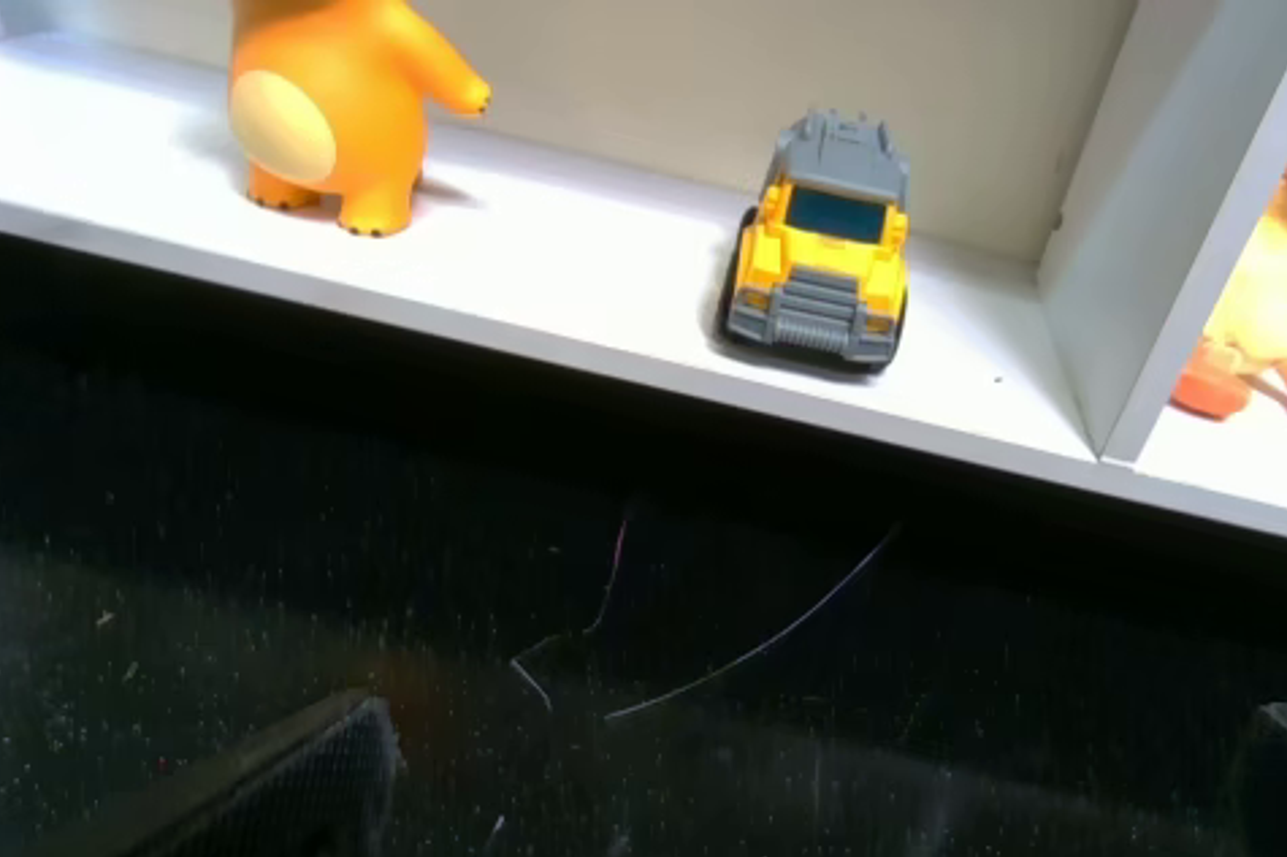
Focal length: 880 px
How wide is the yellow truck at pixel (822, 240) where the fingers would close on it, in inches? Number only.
2.2

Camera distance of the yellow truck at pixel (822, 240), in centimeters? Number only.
29.1

